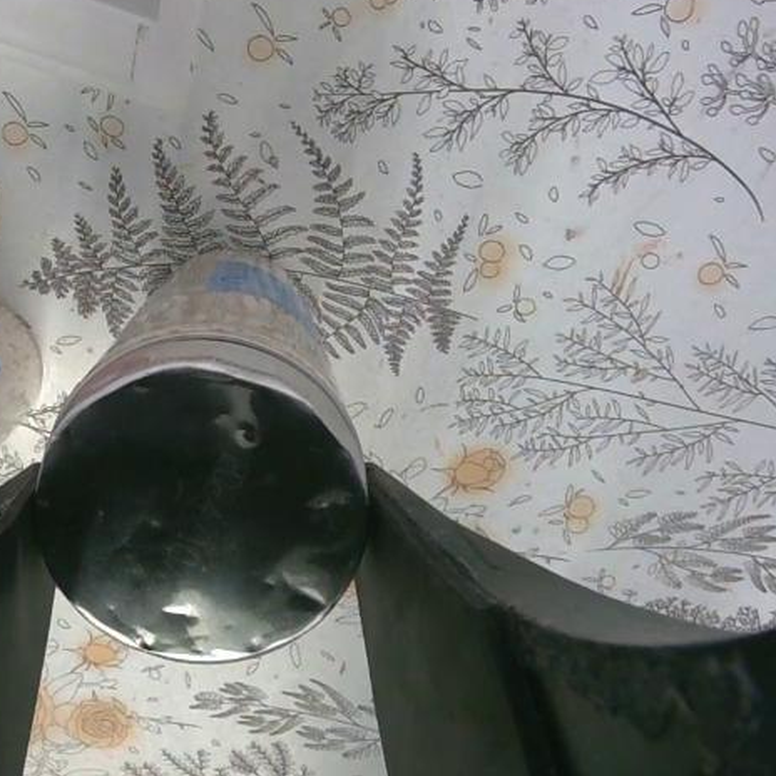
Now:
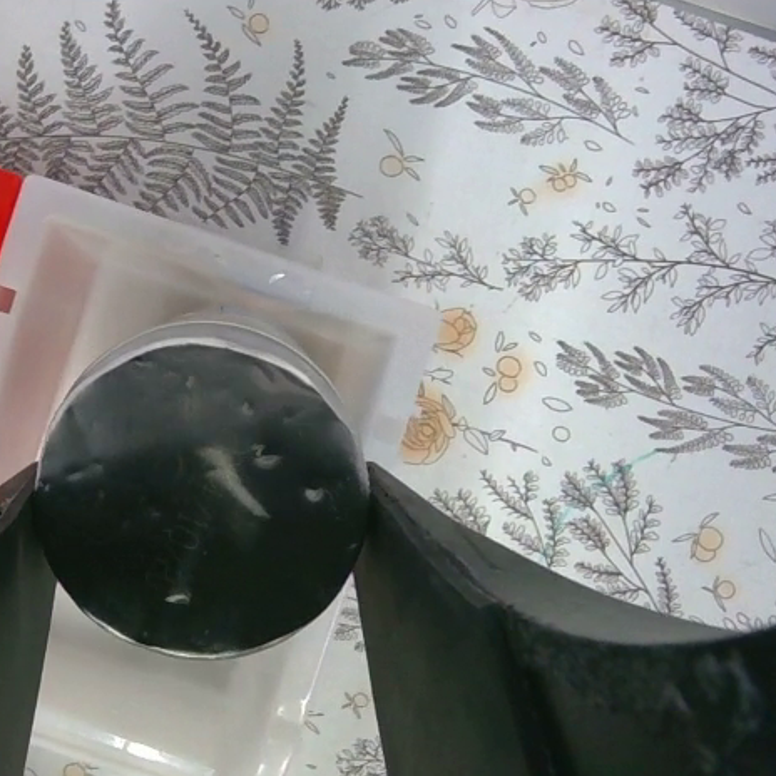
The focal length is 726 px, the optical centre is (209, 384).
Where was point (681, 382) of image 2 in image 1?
out of view
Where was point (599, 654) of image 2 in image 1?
on the gripper
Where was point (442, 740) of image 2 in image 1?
on the gripper
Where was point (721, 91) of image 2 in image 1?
out of view
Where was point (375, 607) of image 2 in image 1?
on the gripper
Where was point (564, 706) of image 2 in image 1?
on the gripper
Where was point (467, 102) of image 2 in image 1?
out of view
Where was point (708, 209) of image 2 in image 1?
out of view
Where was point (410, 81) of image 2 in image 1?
out of view
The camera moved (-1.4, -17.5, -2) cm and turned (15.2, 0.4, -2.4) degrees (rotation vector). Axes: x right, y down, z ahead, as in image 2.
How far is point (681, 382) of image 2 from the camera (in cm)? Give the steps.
Match in image 1: out of view, so can't triangulate
Depth by eye ≈ 27.1 cm
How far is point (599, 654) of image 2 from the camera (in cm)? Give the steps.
Match in image 1: it moves with the camera, so can't triangulate
Depth by eye ≈ 5.0 cm
